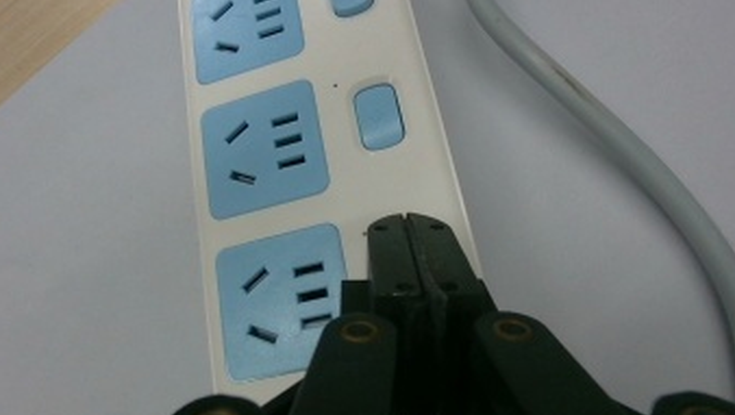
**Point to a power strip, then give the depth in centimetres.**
(320, 168), 12cm

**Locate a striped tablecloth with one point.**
no striped tablecloth in this image

